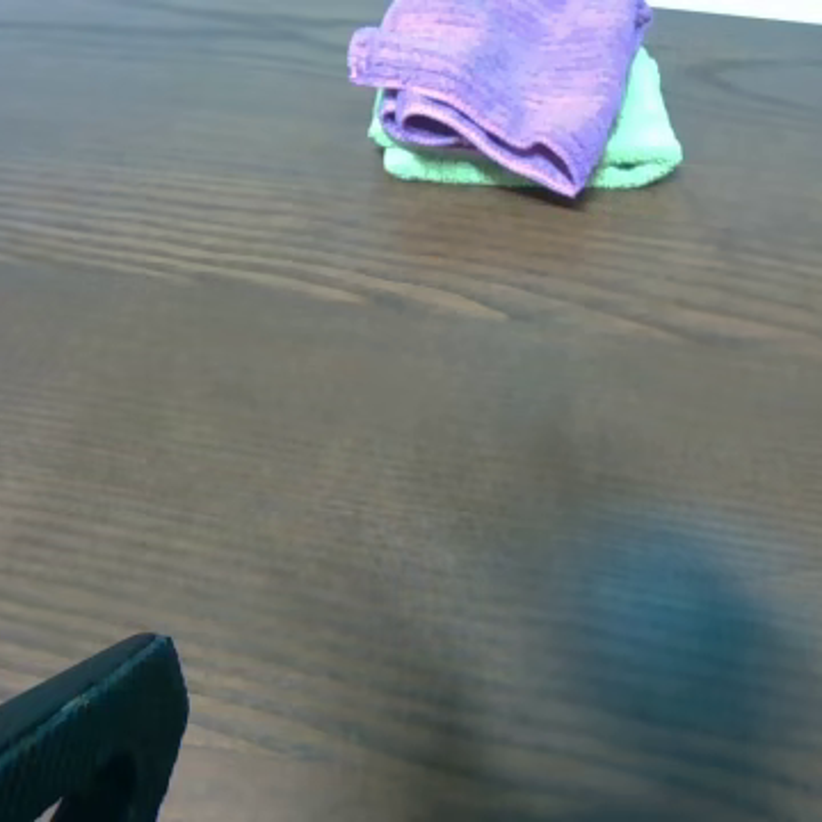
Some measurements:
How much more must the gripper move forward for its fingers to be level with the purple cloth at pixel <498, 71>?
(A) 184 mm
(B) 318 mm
(B)
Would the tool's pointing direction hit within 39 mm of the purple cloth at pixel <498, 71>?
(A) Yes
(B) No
(B)
